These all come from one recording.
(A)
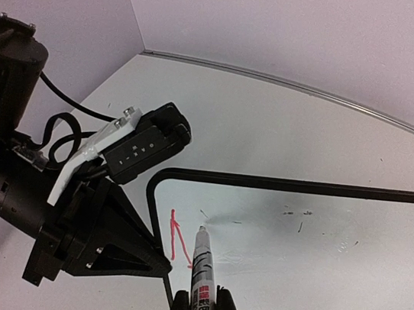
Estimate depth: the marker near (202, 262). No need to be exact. Its depth is about 0.10 m.
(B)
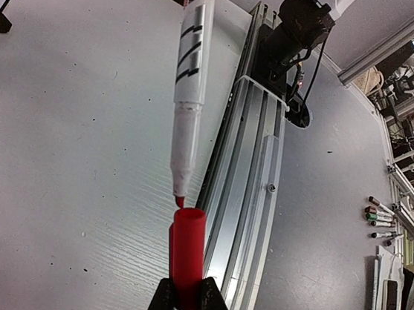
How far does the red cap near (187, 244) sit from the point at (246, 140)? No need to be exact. I get 0.26 m.
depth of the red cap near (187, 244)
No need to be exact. Close to 0.08 m.
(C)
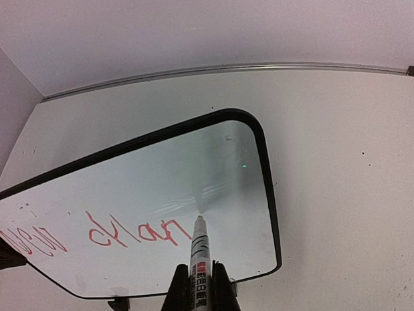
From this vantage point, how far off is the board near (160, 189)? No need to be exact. About 0.15 m from the camera.
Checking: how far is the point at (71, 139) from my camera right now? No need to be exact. It's roughly 0.48 m from the lens.
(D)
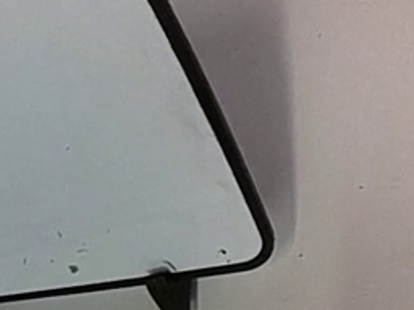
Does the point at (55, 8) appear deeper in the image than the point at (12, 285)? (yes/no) no
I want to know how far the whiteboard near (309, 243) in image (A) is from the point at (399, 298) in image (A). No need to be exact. Roughly 0.11 m.
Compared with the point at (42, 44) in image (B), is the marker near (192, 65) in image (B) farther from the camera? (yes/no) no
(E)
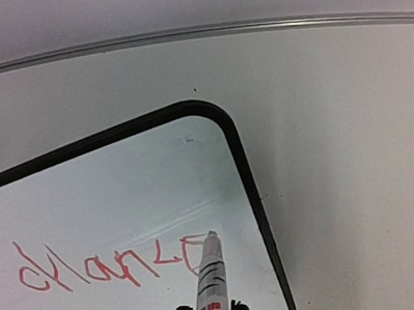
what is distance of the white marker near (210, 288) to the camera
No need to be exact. Somewhere near 0.10 m.
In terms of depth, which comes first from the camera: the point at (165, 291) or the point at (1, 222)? It's the point at (1, 222).
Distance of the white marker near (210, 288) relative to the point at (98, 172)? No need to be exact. About 0.09 m apart.
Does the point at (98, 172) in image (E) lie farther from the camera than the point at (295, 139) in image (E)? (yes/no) no
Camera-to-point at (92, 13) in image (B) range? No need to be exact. 0.30 m.
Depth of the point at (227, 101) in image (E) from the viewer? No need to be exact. About 0.43 m.
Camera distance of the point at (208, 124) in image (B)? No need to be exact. Roughly 0.33 m from the viewpoint.
